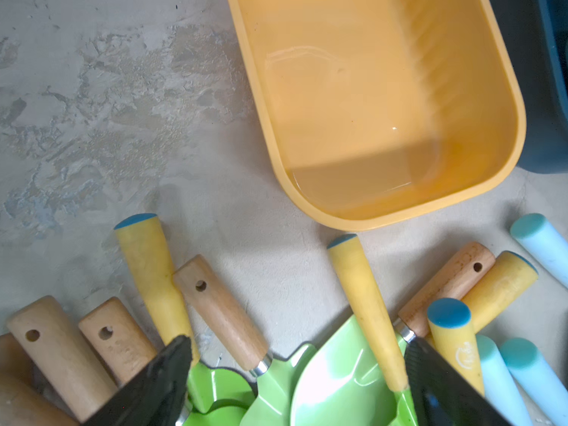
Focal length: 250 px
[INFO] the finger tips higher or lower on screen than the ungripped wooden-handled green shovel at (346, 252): lower
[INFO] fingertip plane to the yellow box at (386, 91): 7 inches
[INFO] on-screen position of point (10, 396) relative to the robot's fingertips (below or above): below
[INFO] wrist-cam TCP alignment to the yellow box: right by 3 inches, up by 3 inches
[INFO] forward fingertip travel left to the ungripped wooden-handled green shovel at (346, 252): 3 inches
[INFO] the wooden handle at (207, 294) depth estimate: 6 inches
